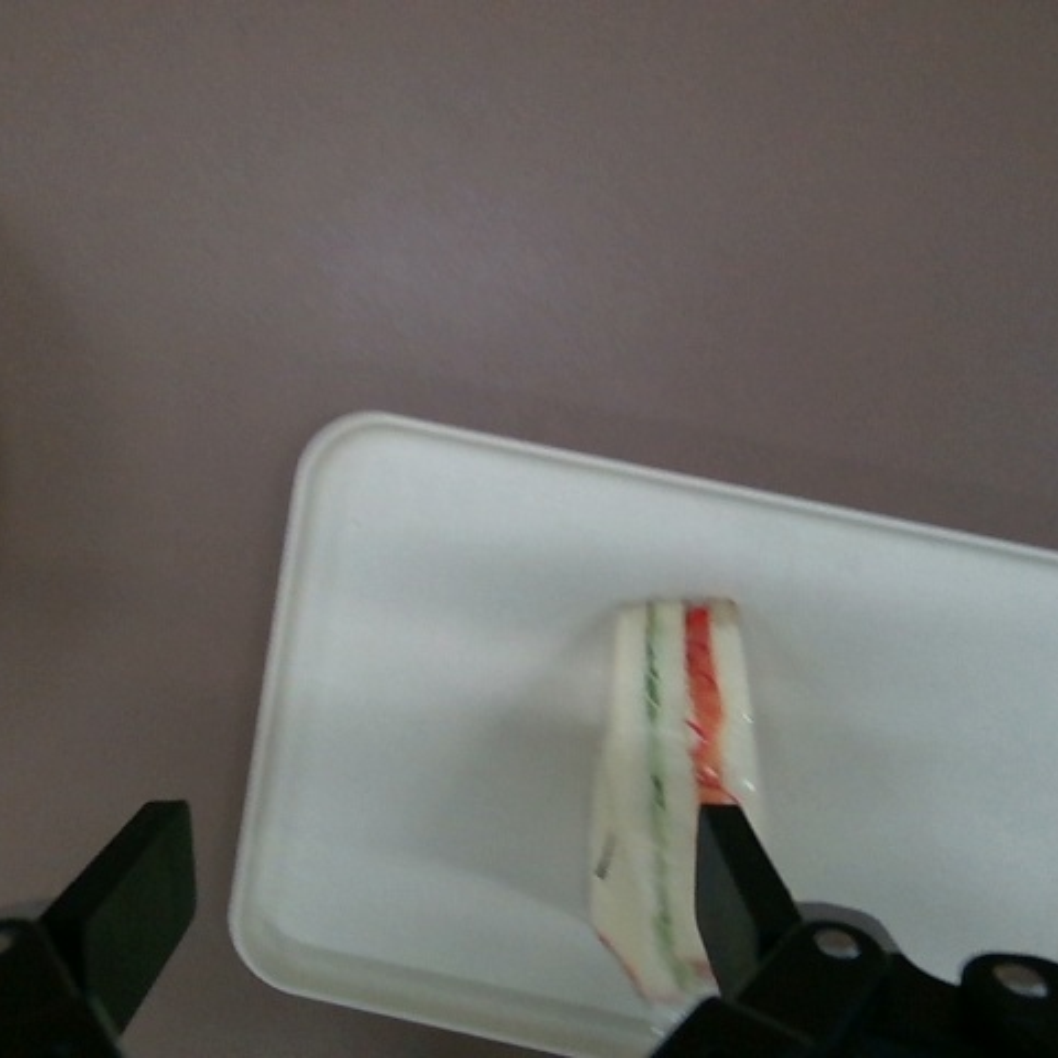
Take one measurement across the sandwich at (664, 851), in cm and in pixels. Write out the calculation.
Physical size ≈ 14.6 cm
Opposite edges: (645, 995), (699, 602)
Size in the image = √((699 − 645)² + (995 − 602)²) = 397 px
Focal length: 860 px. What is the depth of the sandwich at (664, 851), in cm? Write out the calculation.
Depth = focal length × physical size ÷ size in the image = 860 × 14.6 ÷ 397 = 31.6 cm
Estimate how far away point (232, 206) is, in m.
0.347
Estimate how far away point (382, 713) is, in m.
0.373
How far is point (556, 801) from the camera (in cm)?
37.3
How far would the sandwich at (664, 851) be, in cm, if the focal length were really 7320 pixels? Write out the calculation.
Depth = focal length × physical size ÷ size in the image = 7320 × 14.6 ÷ 397 = 269.2 cm
